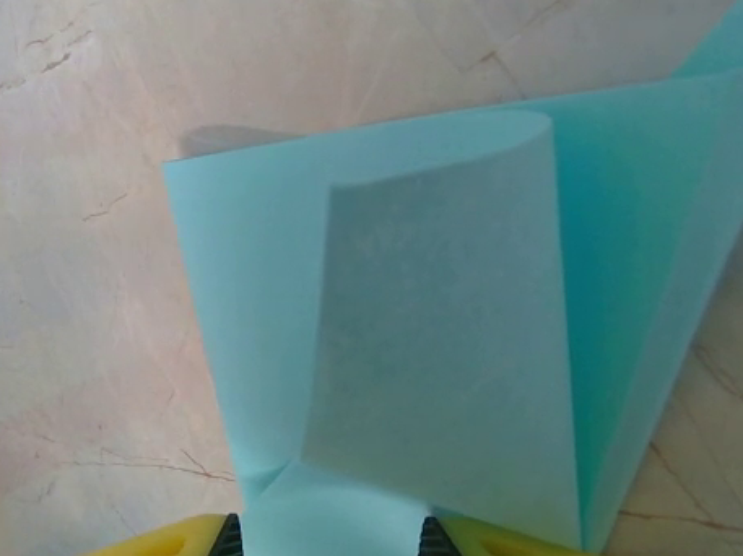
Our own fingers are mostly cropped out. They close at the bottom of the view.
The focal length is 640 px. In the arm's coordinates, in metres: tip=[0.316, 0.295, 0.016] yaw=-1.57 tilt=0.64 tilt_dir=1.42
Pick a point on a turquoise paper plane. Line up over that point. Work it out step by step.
Turquoise paper plane: at (464, 321)
Where the gripper would land: (371, 511)
Gap right in the image: about 0.014 m
Gap up in the image: about 0.036 m
Image right, in the arm's axes = (cos(yaw), sin(yaw)) = (cos(-1.57), sin(-1.57)) = (0.001, -1.000)
Image up, in the arm's axes = (-sin(yaw), cos(yaw)) = (1.000, 0.001)
Move = gap right * image right + gap up * image up = 0.014 * (0.001, -1.000) + 0.036 * (1.000, 0.001) = (0.036, -0.014) m
Target = tip + move = (0.316, 0.295) + (0.036, -0.014) = (0.352, 0.281) m
Length of the move = sqrt(0.036^2 + (-0.014)^2) = 0.039 m
Lined up before the move (within 0.02 m)? 0.039 >= 0.02, so no
